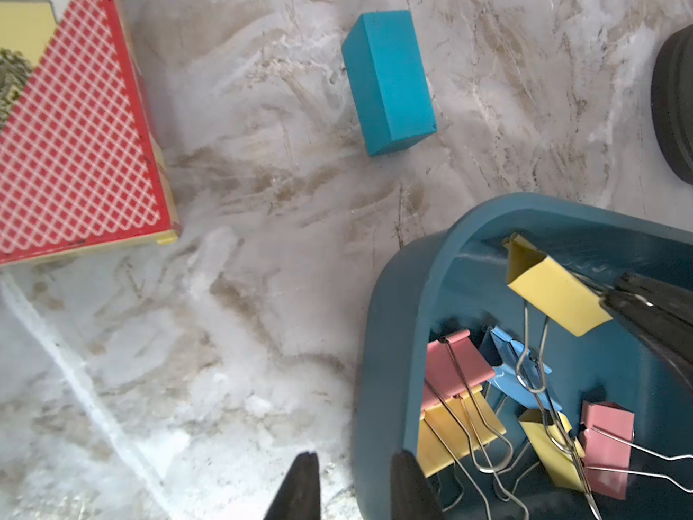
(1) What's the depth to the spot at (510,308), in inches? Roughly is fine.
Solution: 8 inches
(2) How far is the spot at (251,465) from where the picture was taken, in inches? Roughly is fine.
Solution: 6 inches
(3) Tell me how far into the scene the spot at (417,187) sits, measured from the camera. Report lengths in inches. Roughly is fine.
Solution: 7 inches
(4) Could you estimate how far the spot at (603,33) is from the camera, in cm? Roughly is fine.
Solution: 24 centimeters
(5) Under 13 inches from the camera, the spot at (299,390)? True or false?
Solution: True
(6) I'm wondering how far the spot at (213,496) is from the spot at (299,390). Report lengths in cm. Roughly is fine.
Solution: 5 centimeters
